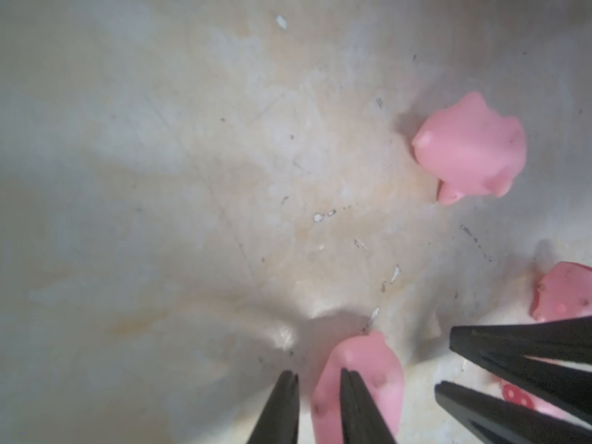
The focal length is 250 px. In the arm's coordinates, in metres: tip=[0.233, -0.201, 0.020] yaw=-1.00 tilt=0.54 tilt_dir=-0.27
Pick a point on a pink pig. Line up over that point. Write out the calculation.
Pink pig: pixel (468, 143)
Where the gripper would land: (301, 362)
Gap right in the image ≈ 0.055 m
Gap up in the image ≈ 0.081 m
Image right, in the arm's axes = (cos(yaw), sin(yaw)) = (cos(-1.00), sin(-1.00)) = (0.540, -0.841)
Image up, in the arm's axes = (-sin(yaw), cos(yaw)) = (0.841, 0.540)
Move = gap right × image right + gap up × image up = 0.055 × (0.540, -0.841) + 0.081 × (0.841, 0.540) = (0.098, -0.003) m
Target = tip + move = (0.233, -0.201) + (0.098, -0.003) = (0.331, -0.204) m
Length of the move = √(0.098² + (-0.003)²) = 0.098 m
Lined up to begin with (within 0.02 m)? 0.098 ≥ 0.02, so no
